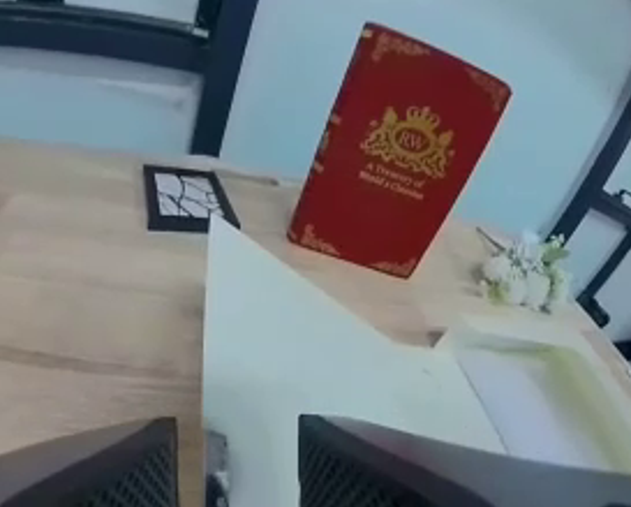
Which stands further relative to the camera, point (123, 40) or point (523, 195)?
point (523, 195)

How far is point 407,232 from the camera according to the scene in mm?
446

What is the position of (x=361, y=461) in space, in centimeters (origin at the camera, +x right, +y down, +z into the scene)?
(1.2, 4.7, 7.5)

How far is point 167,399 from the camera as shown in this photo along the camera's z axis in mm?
220

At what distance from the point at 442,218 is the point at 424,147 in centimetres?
9.6

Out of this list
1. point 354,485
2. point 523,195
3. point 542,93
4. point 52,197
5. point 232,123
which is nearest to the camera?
point 354,485

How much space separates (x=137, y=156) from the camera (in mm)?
490

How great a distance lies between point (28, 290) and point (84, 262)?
6.1 cm

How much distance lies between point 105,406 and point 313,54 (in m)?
0.923

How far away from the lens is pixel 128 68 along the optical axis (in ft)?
2.281

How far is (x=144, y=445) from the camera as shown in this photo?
0.247 feet

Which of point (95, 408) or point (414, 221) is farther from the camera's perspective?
point (414, 221)

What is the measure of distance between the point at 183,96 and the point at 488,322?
80.2cm

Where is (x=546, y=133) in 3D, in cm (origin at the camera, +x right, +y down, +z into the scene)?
(92.6, -46.1, 128.0)

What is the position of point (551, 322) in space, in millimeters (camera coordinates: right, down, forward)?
(409, 117, 568)

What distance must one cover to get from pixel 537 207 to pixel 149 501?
1.822 metres

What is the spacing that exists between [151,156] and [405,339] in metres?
0.448

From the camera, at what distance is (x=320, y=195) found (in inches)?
16.42

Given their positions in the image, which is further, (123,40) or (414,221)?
(123,40)

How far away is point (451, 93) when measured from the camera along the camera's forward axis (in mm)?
357

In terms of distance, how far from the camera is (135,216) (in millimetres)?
369

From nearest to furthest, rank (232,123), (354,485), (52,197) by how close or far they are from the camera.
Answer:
(354,485) → (52,197) → (232,123)

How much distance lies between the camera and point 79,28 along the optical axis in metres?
0.582
